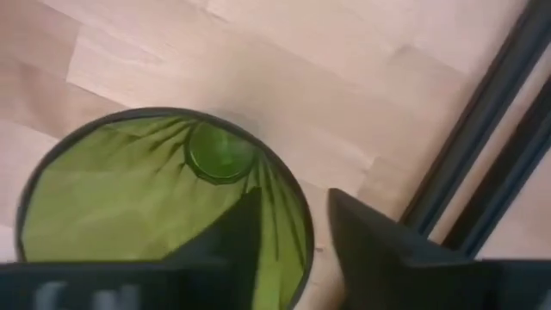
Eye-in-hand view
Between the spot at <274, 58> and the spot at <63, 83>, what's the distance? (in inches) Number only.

6.3

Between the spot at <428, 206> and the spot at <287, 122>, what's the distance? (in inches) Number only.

5.4

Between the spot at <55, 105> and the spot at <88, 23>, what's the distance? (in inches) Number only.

2.6

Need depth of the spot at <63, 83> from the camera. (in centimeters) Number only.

20.8

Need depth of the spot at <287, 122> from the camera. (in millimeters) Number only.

223

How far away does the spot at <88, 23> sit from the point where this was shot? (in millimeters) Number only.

198

